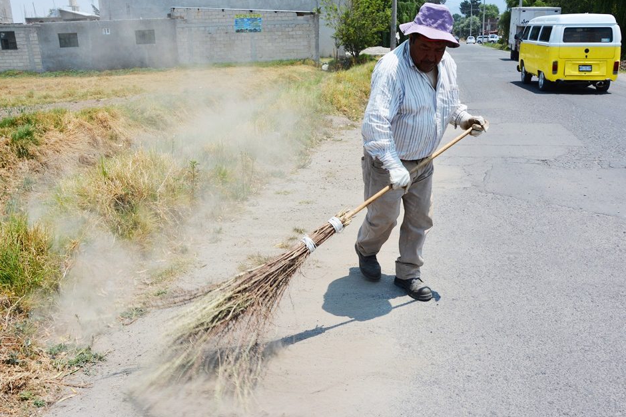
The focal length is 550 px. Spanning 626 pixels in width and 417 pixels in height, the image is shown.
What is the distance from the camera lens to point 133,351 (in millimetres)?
3275

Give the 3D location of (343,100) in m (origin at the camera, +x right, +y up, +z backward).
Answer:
(0.68, 2.38, -12.14)

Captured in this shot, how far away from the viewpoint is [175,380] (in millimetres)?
2995

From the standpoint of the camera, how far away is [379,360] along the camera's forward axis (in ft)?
10.4

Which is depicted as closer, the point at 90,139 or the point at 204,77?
the point at 90,139

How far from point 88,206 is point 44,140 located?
2.51 metres

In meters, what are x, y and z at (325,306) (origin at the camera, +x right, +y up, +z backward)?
(0.08, -0.67, -3.79)

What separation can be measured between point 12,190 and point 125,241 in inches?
81.2

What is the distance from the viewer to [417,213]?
383 cm

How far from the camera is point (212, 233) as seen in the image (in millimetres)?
5015

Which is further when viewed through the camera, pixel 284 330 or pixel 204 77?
pixel 204 77

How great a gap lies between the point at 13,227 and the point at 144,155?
6.58 ft

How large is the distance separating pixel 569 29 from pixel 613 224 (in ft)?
35.5

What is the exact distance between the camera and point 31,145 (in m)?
6.51

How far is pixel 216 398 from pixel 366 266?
1611 mm

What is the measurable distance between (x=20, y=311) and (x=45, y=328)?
0.60 feet

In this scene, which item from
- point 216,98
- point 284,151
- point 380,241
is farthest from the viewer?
point 216,98

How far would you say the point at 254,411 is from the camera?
276 cm

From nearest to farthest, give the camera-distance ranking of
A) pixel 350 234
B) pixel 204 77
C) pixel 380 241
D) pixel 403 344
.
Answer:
pixel 403 344 < pixel 380 241 < pixel 350 234 < pixel 204 77

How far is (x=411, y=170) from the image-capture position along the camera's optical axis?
3544mm

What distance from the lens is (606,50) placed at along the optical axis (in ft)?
46.1

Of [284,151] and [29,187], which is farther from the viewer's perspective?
[284,151]

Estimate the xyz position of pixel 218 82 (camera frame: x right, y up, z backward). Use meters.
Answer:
(-3.04, 4.06, -17.85)
